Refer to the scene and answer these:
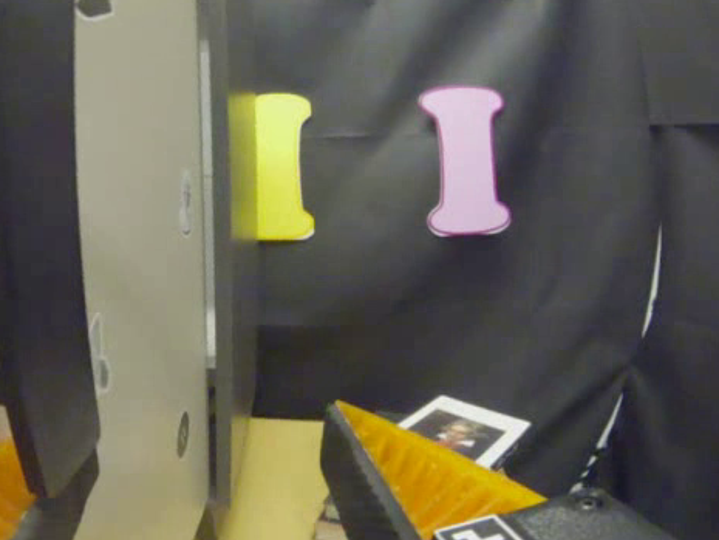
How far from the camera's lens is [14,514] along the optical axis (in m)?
0.074

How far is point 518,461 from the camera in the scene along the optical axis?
0.974m

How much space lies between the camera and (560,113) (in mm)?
780

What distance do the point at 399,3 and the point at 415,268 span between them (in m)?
0.510

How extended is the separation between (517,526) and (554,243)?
826 millimetres

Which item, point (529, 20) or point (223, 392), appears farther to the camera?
point (529, 20)

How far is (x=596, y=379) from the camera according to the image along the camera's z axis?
0.918 m

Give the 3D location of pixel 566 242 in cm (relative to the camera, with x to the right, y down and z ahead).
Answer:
(37.8, -4.6, 84.1)

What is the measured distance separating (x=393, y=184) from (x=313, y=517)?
57.8 centimetres

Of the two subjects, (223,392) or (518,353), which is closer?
(223,392)

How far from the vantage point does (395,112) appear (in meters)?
0.788

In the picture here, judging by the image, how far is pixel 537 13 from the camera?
28.68 inches

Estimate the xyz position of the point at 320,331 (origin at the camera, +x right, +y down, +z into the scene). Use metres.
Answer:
(-0.066, 0.126, 0.886)

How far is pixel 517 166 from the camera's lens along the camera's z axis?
805 millimetres

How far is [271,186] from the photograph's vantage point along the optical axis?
0.820 m

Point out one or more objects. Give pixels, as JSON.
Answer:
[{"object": "long bar handle", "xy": [30, 169]}]

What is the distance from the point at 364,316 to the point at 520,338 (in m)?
0.300

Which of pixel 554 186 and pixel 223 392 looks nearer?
pixel 223 392
